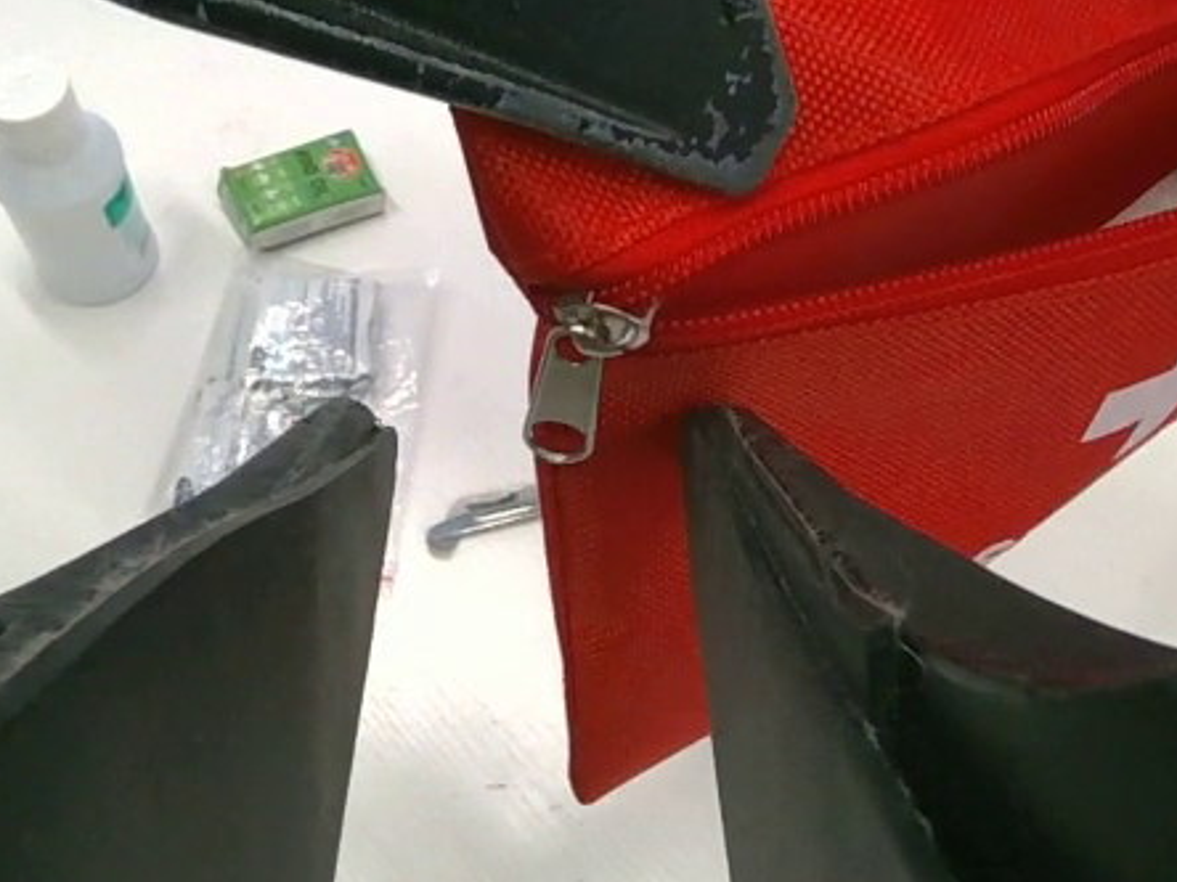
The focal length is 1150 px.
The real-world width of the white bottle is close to 4.3 centimeters.
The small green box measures 3.6 centimeters across.
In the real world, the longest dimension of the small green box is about 6.0 centimeters.
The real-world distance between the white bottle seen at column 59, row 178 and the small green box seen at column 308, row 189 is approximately 10.0 centimeters.
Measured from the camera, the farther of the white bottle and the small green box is the small green box.
